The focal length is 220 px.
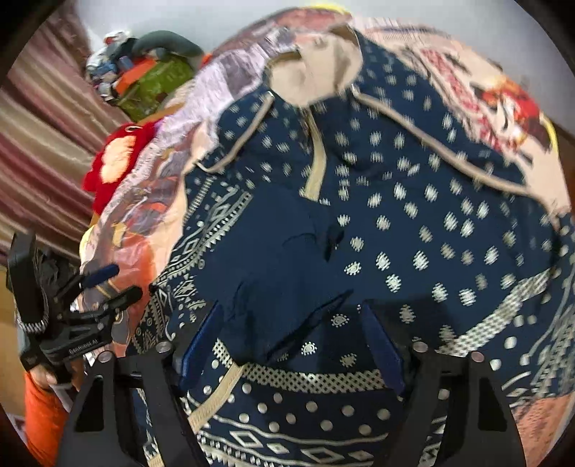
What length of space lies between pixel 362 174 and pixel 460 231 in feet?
0.31

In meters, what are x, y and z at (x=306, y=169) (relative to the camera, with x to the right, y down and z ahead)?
(0.016, -0.072, 0.210)

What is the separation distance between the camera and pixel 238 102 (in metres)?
0.23

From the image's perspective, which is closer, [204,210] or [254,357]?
[254,357]

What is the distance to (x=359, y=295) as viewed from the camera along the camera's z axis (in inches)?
5.85

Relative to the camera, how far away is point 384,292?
0.14m

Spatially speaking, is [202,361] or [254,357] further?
[254,357]

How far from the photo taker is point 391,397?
0.358 ft

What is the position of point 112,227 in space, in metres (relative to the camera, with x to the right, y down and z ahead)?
(-0.305, -0.026, 0.288)

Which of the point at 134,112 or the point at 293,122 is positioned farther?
the point at 134,112

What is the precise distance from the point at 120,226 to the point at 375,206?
1.234 feet

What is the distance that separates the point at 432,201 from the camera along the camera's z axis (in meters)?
0.15

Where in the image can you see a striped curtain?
(43,151)

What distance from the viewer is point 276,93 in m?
0.21

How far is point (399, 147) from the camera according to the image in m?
0.16

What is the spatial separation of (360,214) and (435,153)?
87mm

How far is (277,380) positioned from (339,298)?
0.261 ft

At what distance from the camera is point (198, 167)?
0.31 metres
